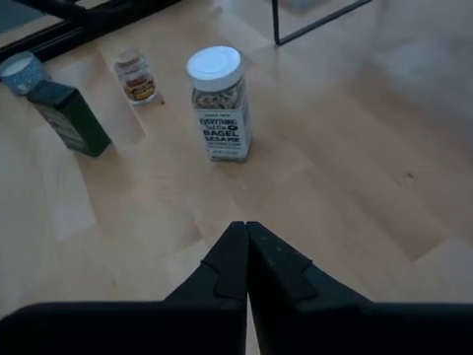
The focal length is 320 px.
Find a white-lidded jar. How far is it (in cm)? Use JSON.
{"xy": [214, 65], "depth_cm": 25.8}
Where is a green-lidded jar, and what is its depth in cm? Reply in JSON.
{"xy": [56, 98], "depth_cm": 32.1}
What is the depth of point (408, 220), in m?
0.264
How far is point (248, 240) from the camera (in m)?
0.087
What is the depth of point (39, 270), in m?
0.302
